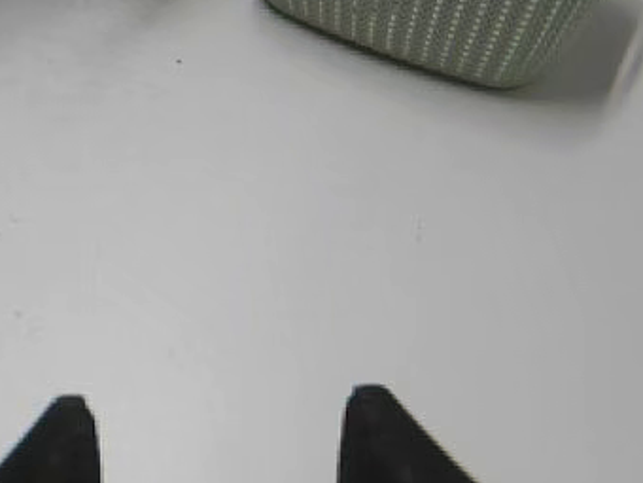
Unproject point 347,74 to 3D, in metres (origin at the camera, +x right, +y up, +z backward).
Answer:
(0.014, 0.092, -0.518)

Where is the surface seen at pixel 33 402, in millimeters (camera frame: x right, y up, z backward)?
(-116, -65, -364)

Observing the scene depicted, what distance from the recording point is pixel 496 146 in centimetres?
49.4

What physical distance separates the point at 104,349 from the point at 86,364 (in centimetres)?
1.1

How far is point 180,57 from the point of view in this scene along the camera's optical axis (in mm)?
511

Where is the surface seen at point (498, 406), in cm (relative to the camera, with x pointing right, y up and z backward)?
(7.2, -6.8, -39.1)

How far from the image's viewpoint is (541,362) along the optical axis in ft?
1.34

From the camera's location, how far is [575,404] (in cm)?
39.6

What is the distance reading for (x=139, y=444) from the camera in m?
0.36

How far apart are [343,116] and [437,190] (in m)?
0.07

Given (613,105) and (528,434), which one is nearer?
(528,434)

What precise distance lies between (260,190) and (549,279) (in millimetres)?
141

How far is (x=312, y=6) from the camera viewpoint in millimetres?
522

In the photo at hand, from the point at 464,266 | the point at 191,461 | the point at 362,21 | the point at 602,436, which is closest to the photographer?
the point at 191,461

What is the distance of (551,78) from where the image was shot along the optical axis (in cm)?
53.6

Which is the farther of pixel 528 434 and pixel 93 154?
pixel 93 154

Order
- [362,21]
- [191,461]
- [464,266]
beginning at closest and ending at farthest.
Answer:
[191,461], [464,266], [362,21]

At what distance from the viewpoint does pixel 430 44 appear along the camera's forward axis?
19.89 inches

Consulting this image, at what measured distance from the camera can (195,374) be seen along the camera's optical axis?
0.38m

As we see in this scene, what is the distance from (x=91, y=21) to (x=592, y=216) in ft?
0.95

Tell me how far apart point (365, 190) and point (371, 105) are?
0.210 ft

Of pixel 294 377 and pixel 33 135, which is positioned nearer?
pixel 294 377

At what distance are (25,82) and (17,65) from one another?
1.5 centimetres
